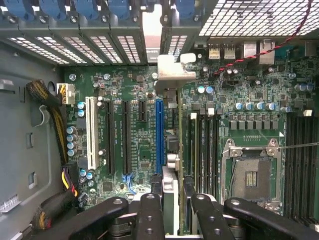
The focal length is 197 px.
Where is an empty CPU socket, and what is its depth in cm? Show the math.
Position in the image: (249, 175)
Edge pixels: (233, 178), (270, 180)
Apparent span = √((270 − 233)² + (180 − 178)²) = 37 px
True span ≈ 4.8 cm
Distance = focal length × true span / apparent span = 197 × 4.8 / 37 = 25.6 cm
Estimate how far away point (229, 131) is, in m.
0.244
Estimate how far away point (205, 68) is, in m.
0.227
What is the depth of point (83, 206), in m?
0.245
